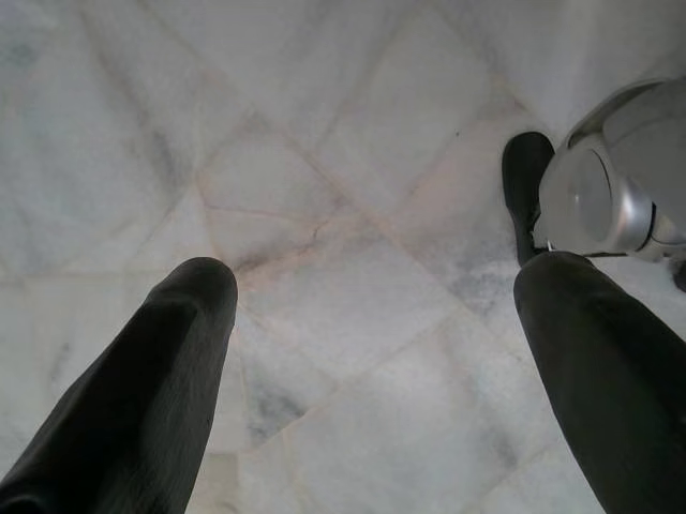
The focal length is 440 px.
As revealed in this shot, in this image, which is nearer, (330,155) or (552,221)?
(552,221)

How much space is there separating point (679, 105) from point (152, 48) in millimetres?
628

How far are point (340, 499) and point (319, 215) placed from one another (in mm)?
453

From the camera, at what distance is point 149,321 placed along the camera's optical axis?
73mm

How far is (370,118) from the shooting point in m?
0.581

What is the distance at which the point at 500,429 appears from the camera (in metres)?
0.633

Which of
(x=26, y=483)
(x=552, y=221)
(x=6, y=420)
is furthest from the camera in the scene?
(x=6, y=420)

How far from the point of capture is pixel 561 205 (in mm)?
320

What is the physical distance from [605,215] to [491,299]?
359 millimetres

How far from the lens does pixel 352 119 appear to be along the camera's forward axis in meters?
0.585

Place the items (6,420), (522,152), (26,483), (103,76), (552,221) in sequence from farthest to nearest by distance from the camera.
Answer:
(6,420) > (103,76) > (522,152) > (552,221) > (26,483)

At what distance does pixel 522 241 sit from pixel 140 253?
555 mm

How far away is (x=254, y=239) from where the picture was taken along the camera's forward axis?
24.82 inches

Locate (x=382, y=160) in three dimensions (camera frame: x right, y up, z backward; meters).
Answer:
(0.050, 0.130, -0.589)

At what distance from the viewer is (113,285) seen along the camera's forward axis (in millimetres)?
676

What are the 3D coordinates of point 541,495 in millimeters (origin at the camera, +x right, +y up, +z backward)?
(295, -360, -640)

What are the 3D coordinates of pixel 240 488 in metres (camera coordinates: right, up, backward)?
(-0.172, -0.385, -0.707)

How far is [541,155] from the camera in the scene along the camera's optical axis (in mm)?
551

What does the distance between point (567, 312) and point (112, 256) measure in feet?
2.334

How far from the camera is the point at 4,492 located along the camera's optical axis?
63mm

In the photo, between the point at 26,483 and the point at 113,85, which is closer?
the point at 26,483

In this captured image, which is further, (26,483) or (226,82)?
(226,82)

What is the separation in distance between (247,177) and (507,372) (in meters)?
0.466
